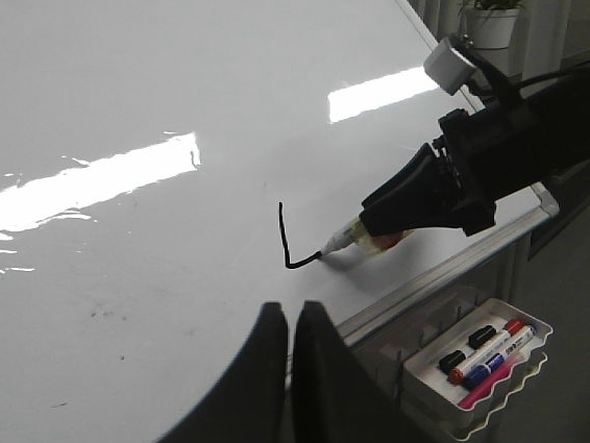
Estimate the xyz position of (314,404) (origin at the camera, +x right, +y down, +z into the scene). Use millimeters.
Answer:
(3, 27, 79)

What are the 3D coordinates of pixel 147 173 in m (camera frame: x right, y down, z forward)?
(-0.113, -0.037, 0.393)

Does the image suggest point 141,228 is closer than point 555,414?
Yes

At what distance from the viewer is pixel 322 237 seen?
443mm

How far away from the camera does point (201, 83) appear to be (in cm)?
45.4

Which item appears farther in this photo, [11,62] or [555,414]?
[555,414]

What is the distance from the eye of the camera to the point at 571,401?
1.425 metres

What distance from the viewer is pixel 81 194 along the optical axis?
36.2cm

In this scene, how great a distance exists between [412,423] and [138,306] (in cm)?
30.0

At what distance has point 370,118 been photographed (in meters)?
0.542

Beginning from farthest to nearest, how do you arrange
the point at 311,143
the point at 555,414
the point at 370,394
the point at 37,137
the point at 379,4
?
the point at 555,414
the point at 379,4
the point at 311,143
the point at 37,137
the point at 370,394

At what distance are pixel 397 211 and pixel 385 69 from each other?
25.8 centimetres

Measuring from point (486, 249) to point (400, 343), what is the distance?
0.138 metres

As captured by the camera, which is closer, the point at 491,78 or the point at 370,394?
the point at 370,394

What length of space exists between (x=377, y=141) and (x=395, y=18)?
216 mm

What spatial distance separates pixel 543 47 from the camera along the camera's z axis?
555 mm

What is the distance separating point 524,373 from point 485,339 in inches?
2.17

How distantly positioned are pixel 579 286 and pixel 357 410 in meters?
1.962

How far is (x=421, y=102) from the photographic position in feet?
1.953

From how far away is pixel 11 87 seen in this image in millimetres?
371

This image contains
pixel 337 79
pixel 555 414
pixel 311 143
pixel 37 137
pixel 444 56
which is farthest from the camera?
pixel 555 414

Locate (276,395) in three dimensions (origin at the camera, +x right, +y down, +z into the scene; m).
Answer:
(-0.003, 0.026, 0.078)

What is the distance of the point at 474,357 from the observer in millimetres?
616
